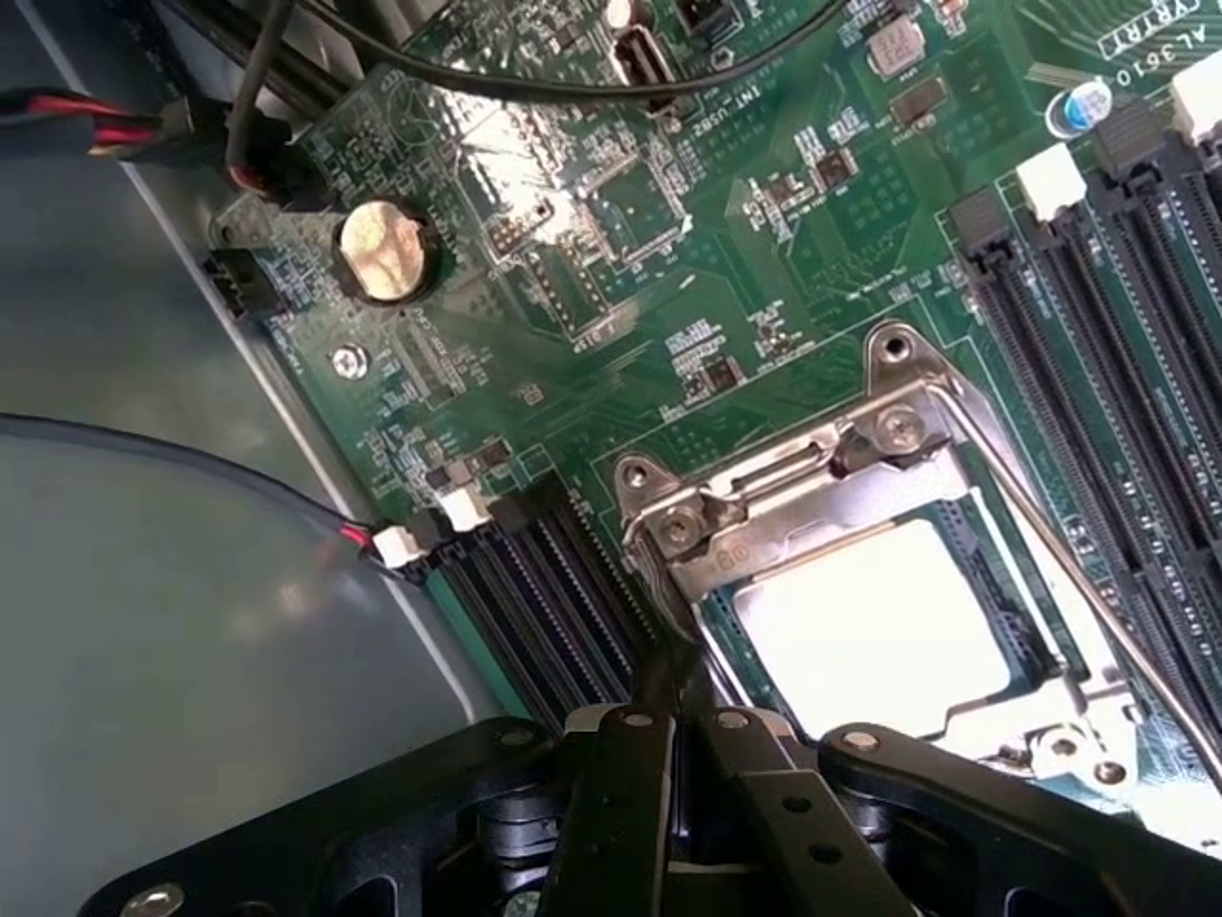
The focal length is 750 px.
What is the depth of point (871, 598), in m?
0.143
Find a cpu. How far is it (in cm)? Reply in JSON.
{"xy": [867, 621], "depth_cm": 14.5}
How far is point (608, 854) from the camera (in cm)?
7.6
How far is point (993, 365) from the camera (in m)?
0.131
